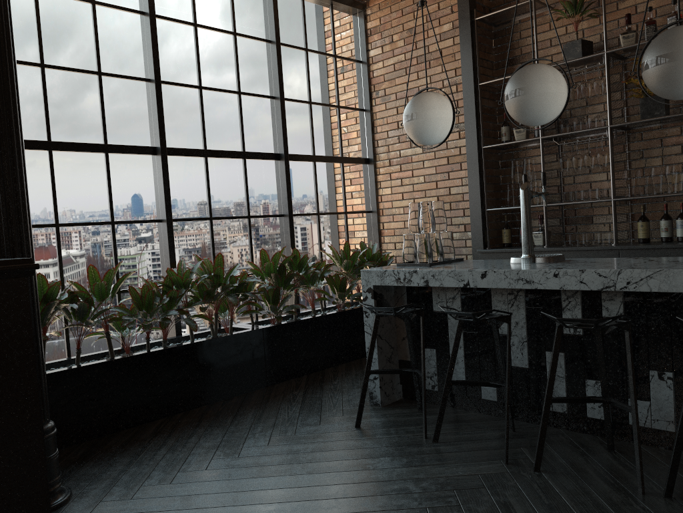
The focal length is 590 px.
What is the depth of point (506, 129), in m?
5.39
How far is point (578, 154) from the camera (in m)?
4.83
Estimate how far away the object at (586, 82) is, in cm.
478.2
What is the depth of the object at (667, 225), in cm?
456.2
